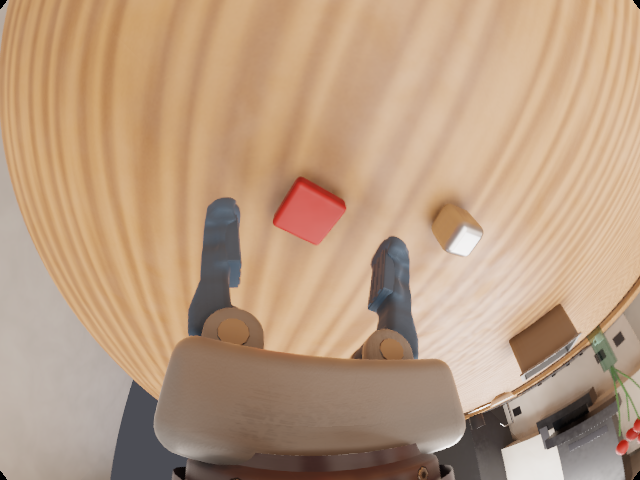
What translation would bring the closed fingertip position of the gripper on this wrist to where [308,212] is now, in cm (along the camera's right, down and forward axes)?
(-0.2, -1.2, 1.3)

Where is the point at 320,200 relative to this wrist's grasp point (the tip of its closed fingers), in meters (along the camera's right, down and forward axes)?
(0.005, -0.019, 0.009)

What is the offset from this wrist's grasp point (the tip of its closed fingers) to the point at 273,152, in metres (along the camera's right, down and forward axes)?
(-0.021, -0.045, 0.002)

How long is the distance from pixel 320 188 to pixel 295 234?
3.2cm

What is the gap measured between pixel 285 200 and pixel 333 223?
0.032 meters

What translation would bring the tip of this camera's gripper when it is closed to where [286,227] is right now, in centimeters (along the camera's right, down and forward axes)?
(-1.5, -0.4, 1.9)

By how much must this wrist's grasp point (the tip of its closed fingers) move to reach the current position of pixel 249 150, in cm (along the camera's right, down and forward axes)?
(-3.5, -4.7, 0.1)

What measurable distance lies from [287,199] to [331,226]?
1.23 inches

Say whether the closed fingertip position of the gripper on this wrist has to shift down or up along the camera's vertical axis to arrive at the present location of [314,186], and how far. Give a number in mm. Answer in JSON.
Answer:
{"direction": "up", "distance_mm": 27}

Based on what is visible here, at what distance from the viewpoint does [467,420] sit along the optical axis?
1928mm

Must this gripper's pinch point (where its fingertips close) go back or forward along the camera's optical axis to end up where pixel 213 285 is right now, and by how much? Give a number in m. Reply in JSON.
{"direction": "back", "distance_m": 0.051}

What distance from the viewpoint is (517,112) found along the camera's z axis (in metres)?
0.103

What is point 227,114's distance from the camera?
11.0cm

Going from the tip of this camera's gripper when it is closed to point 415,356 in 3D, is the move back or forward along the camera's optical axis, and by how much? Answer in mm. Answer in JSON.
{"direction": "back", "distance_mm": 50}

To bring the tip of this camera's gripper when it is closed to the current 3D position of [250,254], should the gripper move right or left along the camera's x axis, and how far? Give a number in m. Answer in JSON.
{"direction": "left", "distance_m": 0.047}

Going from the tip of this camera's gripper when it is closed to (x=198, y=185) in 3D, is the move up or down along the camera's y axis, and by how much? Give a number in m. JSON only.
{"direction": "up", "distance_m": 0.031}

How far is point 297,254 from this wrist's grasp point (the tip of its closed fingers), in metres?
0.052

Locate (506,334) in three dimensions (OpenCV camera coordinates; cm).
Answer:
(33.0, 16.7, 30.6)

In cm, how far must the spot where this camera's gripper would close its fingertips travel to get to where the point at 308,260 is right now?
5.6

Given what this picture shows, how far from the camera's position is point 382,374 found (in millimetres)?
47
